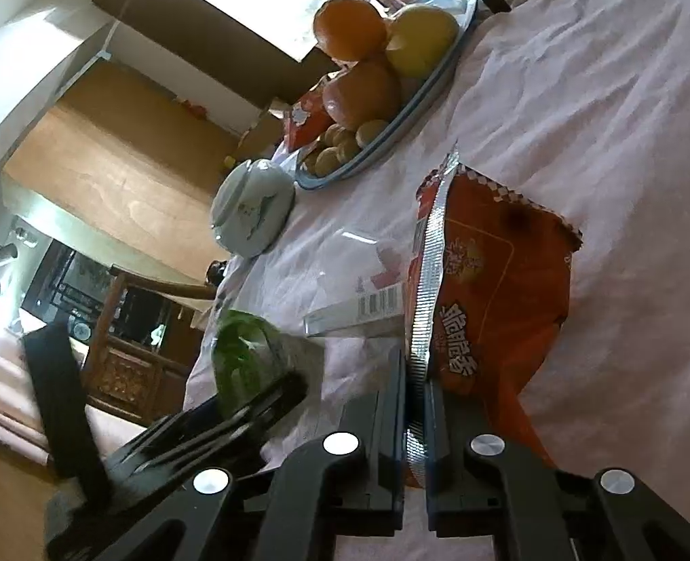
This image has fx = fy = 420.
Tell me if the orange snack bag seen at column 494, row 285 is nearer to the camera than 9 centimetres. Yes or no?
no

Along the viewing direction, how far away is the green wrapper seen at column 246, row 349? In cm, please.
about 23 centimetres

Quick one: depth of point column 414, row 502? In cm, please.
about 19 centimetres

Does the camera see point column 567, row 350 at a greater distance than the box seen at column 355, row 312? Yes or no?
no

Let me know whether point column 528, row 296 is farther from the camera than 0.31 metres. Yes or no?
no

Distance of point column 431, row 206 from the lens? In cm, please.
about 13 centimetres

